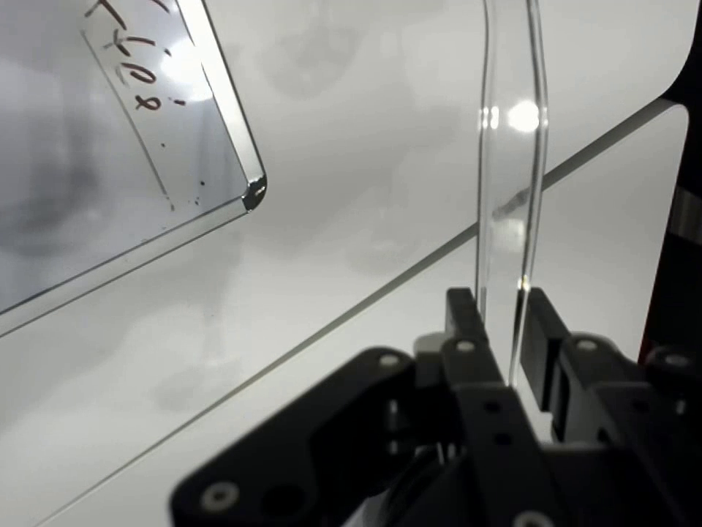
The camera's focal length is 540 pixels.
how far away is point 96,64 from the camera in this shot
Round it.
The camera is 27 centimetres from point 96,64.
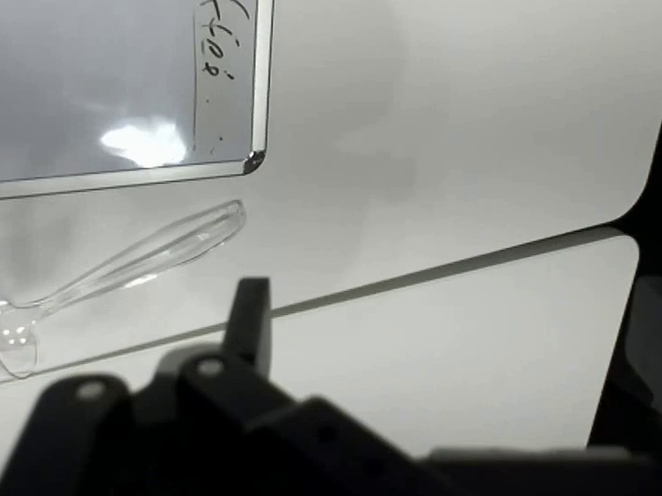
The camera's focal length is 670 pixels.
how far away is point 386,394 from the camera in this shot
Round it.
The camera is 76 centimetres from point 386,394.
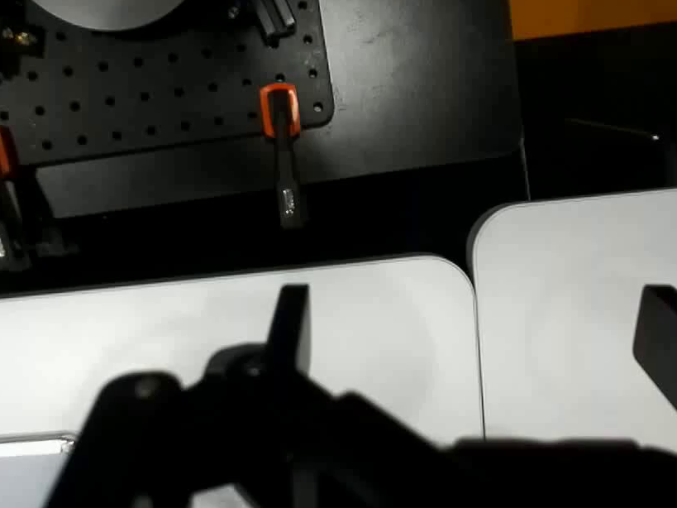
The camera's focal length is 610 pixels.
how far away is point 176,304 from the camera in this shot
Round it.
The camera is 58 centimetres from point 176,304.
